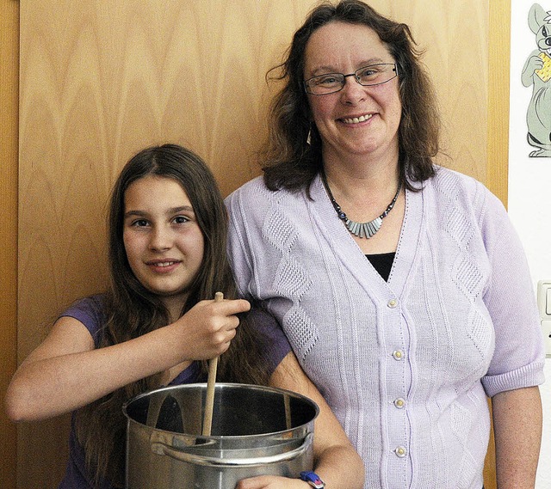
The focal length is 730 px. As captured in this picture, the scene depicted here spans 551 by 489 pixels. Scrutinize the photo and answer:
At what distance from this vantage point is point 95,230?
53.9 inches

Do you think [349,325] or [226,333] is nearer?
[226,333]

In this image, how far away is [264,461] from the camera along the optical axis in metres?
0.72

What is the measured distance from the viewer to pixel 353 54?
1142 mm

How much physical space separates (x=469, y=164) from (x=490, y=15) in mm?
279

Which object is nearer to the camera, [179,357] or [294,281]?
[179,357]

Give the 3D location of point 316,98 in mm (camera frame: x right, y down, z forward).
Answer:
(66, -234, 1174)

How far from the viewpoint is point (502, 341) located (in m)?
1.18

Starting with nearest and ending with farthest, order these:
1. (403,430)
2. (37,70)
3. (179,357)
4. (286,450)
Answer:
(286,450) < (179,357) < (403,430) < (37,70)

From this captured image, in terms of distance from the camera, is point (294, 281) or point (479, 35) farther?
point (479, 35)

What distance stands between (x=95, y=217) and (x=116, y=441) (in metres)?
0.46

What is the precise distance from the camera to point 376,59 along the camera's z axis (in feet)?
3.78

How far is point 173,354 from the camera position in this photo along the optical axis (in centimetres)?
89

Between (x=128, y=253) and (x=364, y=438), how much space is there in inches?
17.7

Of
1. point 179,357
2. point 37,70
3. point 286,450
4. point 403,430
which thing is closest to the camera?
point 286,450

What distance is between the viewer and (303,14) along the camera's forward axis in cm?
135

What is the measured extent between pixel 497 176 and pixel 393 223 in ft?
1.08

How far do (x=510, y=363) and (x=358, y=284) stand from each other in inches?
11.5

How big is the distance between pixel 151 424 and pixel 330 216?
1.49ft

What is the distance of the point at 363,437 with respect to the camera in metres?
1.08

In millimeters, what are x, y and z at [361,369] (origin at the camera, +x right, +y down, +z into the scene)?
(128, 186, 1091)

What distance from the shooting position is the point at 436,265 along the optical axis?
113 cm

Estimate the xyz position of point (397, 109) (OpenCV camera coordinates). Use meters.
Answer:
(0.19, -0.22, 1.17)
